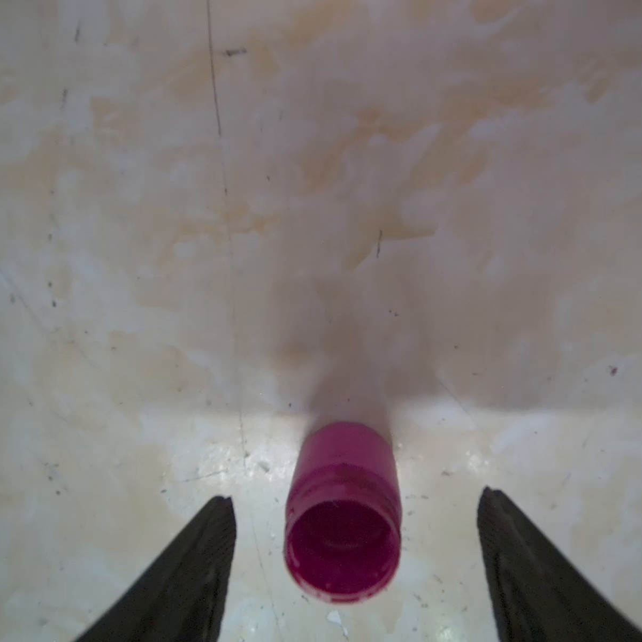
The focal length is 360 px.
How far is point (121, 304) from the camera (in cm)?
11.2
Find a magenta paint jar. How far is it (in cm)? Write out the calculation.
Position in the image: (329, 567)
Endpoints: (286, 511), (401, 513)
Apparent size = √((401 − 286)² + (513 − 511)²) = 115 px
True size ≈ 3.0 cm
Depth = focal length × true size ÷ apparent size = 360 × 3.0 ÷ 115 = 9.4 cm
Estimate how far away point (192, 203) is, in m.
0.106
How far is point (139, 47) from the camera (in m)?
0.099
